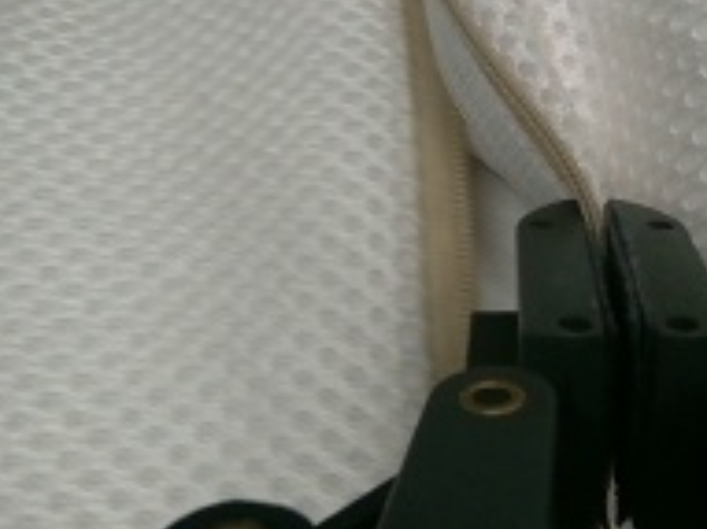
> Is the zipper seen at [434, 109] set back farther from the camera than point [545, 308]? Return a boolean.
true
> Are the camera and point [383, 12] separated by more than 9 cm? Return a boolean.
true
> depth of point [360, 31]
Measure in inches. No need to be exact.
The range from the camera to point [360, 31] is 6 in.
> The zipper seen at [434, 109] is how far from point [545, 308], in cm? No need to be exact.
The 3D distance between point [545, 308] and the zipper seen at [434, 109] comes to 6 cm.
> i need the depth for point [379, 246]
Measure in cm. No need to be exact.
From the viewpoint of this photo, point [379, 246] is 12 cm away.
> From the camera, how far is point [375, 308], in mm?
Looking through the camera, point [375, 308] is about 120 mm away.
